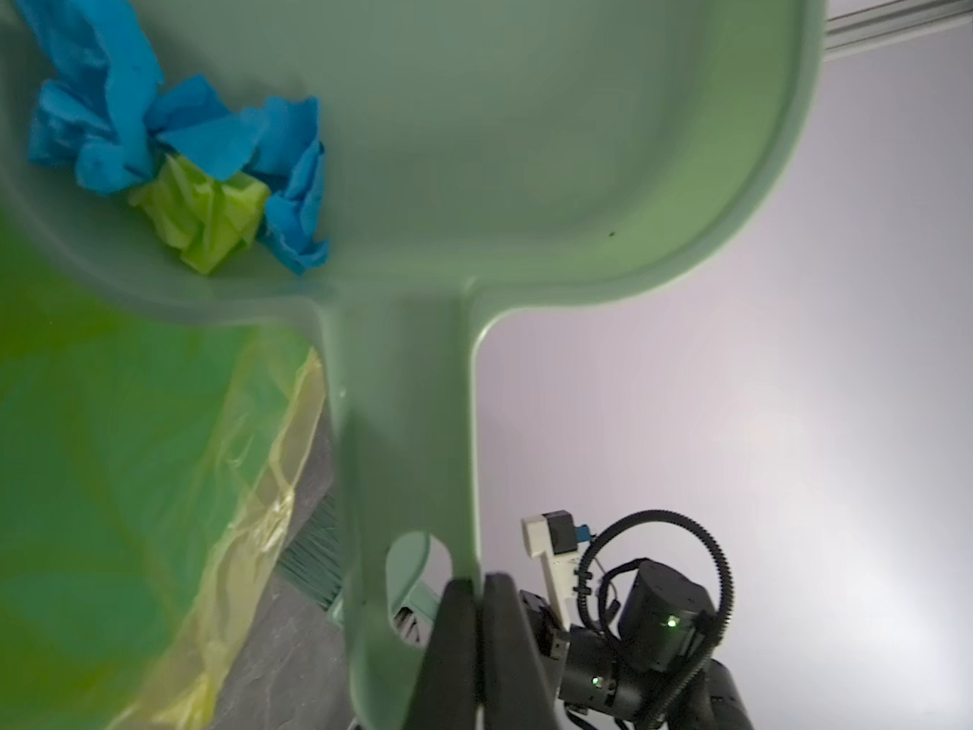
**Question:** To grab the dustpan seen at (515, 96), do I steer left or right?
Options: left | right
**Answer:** right

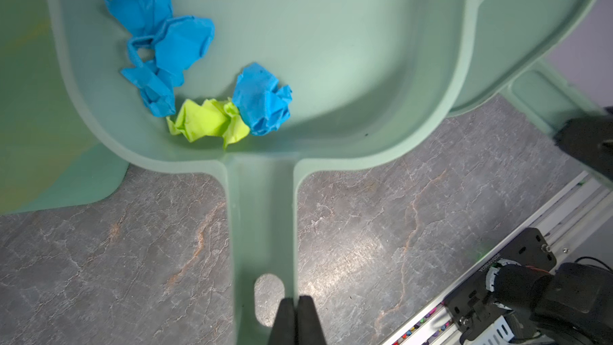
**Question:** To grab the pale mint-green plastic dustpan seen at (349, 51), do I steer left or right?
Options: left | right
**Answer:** right

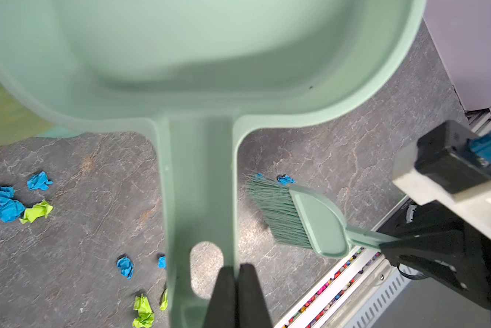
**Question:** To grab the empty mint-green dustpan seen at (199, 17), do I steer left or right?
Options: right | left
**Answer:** left

